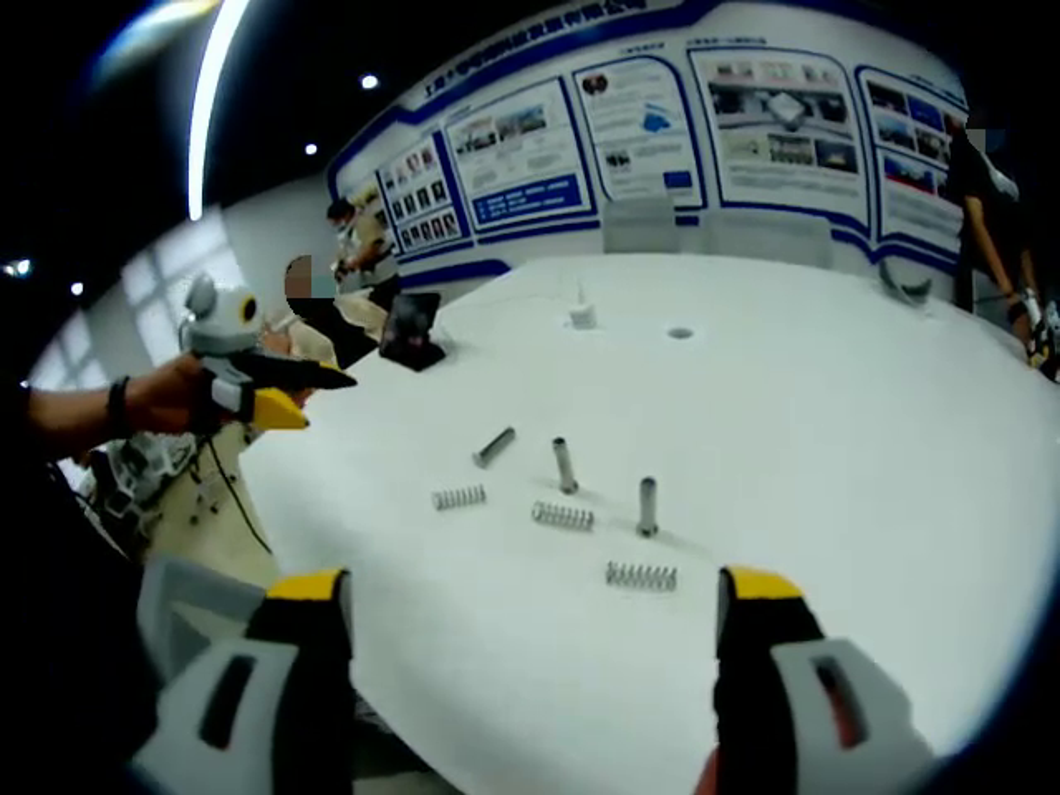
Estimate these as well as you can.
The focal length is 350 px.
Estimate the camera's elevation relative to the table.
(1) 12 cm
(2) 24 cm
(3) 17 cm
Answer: (2)
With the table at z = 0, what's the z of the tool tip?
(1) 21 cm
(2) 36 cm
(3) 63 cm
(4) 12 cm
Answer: (4)
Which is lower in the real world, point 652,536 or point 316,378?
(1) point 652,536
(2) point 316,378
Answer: (1)
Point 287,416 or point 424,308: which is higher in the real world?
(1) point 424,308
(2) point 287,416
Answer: (2)
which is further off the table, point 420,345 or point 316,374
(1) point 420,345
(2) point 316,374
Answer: (2)
